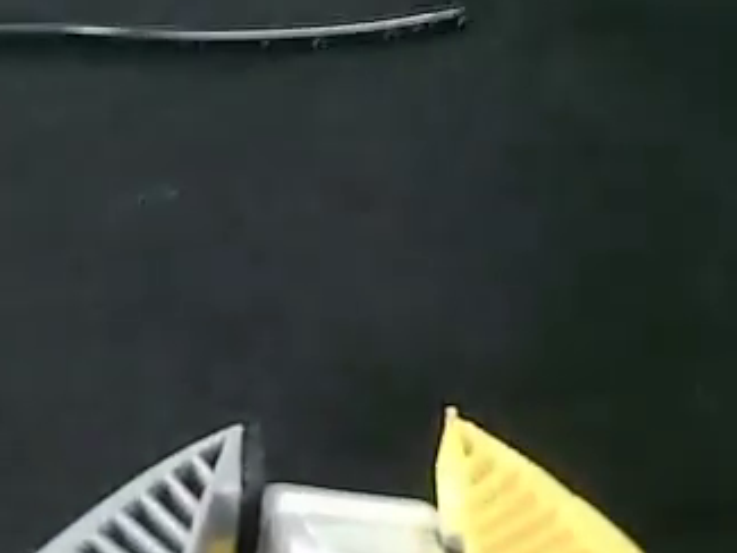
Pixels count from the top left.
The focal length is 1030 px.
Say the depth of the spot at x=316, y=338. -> Depth: 191 mm.
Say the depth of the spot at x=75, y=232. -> Depth: 218 mm.
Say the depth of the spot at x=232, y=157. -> Depth: 219 mm.
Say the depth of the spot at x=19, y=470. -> Depth: 190 mm.
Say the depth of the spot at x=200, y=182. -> Depth: 217 mm.
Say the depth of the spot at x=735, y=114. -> Depth: 197 mm.
